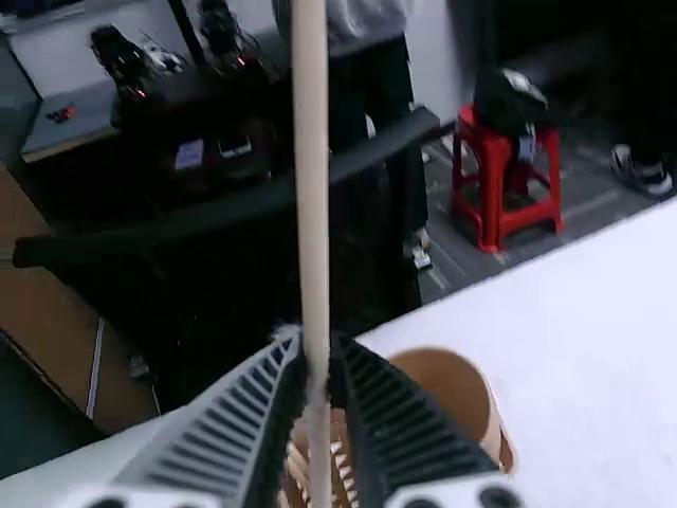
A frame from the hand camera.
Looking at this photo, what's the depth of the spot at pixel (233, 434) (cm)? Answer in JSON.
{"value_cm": 9.5}
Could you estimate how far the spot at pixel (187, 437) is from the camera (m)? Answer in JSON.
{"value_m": 0.094}
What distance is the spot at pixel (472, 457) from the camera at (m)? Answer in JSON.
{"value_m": 0.088}
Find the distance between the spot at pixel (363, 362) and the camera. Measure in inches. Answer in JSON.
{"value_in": 4.7}
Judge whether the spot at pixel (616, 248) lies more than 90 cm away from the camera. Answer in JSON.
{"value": false}
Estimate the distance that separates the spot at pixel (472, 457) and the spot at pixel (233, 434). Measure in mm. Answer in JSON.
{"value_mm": 46}
